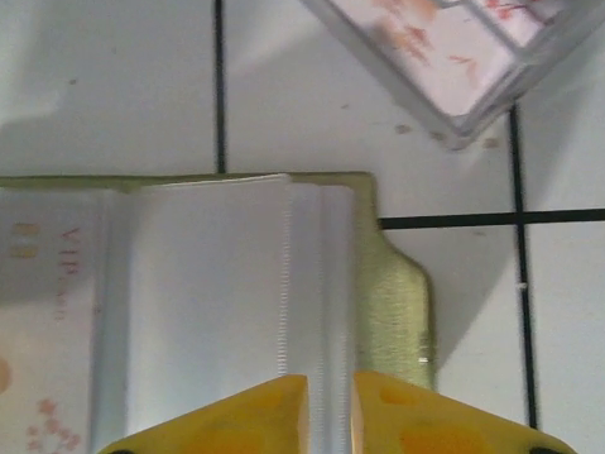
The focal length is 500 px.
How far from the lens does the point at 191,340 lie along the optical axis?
0.172 m

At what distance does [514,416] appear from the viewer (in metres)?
0.157

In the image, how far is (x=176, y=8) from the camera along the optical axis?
18.0 centimetres

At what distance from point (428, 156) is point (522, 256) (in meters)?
0.045

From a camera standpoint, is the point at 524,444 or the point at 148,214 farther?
the point at 148,214

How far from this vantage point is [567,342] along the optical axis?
0.157 m

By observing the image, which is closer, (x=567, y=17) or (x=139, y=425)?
(x=567, y=17)

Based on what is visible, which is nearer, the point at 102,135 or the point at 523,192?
the point at 523,192

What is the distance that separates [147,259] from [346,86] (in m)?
0.092

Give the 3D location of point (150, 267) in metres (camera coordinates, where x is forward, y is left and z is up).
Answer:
(0.177, 0.053, -0.014)

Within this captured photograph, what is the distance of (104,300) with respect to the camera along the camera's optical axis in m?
0.178

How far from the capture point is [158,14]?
181mm

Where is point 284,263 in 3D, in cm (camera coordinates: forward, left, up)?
(17.0, 0.6, -1.2)

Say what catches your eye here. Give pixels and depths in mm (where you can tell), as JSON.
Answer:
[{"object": "card holder", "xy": [401, 312], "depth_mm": 163}, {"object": "clear plastic box", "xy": [456, 23]}, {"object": "pale card marked VIP", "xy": [53, 300], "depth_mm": 179}]

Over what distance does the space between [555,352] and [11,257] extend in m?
0.189

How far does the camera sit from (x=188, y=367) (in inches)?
6.74

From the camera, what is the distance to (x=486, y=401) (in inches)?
6.25

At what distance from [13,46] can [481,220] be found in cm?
18.2
